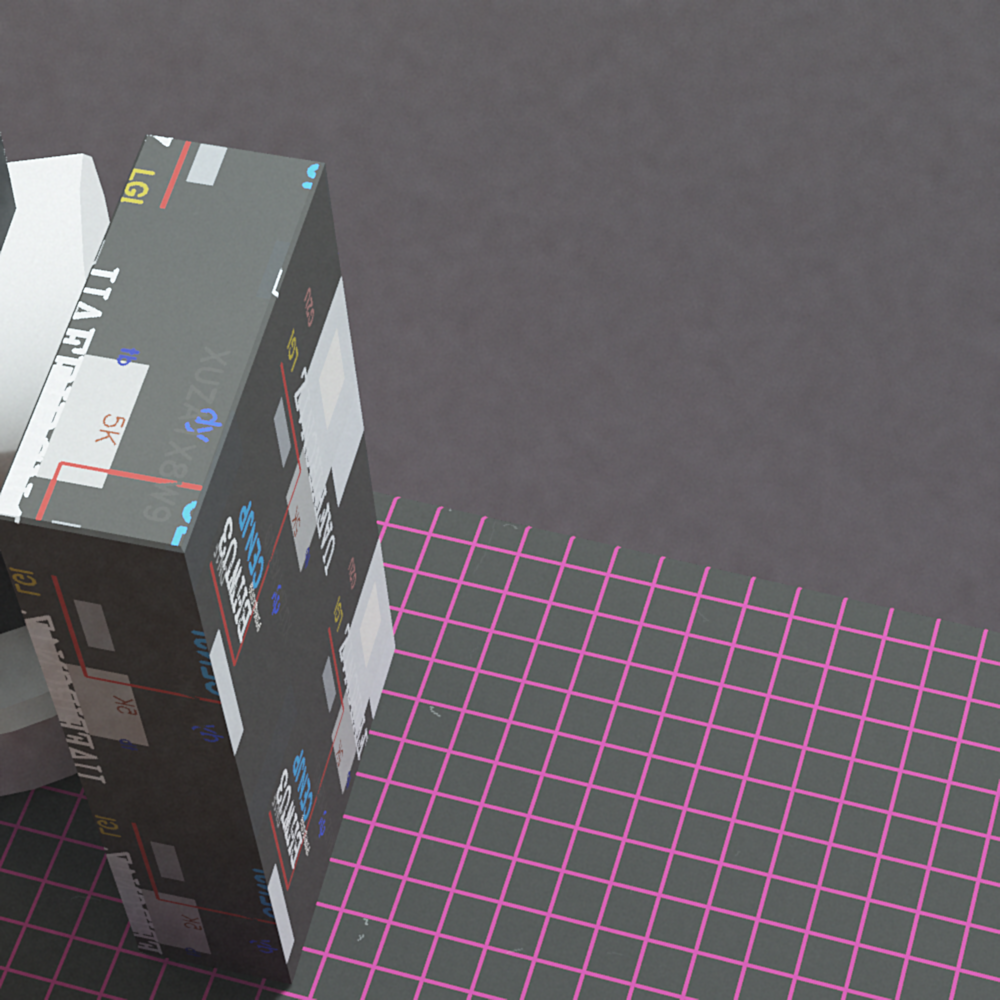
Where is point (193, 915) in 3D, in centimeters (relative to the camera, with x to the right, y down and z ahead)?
(-6.6, 8.9, 61.4)

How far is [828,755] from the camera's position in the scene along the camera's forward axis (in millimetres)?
660

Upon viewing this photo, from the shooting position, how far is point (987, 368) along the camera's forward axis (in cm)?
110.4

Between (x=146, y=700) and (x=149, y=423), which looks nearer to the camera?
(x=149, y=423)

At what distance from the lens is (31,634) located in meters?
0.525

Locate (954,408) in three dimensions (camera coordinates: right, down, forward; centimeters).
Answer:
(18.0, -3.6, 113.1)

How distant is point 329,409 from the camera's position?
0.573 meters

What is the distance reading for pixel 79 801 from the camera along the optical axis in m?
0.662

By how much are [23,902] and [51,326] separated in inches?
5.82

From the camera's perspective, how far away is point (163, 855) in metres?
0.592

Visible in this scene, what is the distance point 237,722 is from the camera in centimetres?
54.4

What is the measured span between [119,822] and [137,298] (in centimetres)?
12.3

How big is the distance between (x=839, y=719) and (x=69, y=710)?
200 mm

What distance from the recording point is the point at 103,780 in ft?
1.868

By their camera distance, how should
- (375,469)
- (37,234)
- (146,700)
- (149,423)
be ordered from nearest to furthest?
(149,423) < (146,700) < (37,234) < (375,469)

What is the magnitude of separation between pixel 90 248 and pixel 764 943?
21.2 cm

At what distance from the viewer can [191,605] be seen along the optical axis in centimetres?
50.2

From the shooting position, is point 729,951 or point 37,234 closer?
point 37,234

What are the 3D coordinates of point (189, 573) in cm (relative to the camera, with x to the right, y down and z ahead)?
(-5.4, 1.3, 49.3)

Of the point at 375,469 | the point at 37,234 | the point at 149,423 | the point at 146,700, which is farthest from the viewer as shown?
the point at 375,469

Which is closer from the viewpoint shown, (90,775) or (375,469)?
(90,775)

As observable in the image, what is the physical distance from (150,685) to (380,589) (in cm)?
12.8

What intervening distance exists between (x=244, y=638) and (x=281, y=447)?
3.7cm
